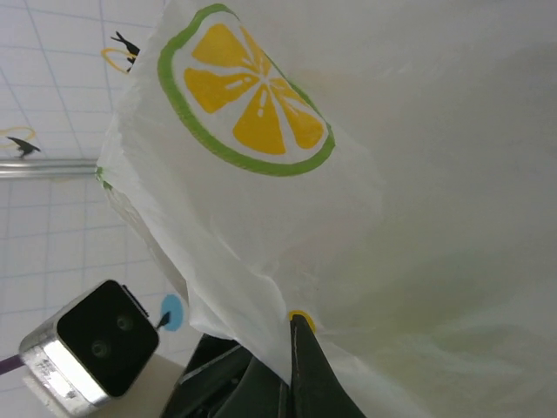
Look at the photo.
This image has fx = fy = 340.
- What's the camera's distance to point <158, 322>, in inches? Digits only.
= 30.1
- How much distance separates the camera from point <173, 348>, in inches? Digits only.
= 29.6
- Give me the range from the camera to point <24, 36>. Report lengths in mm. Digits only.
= 512
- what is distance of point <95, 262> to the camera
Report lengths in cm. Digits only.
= 77.1
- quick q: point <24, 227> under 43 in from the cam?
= Yep.
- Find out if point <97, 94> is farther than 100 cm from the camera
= Nope.
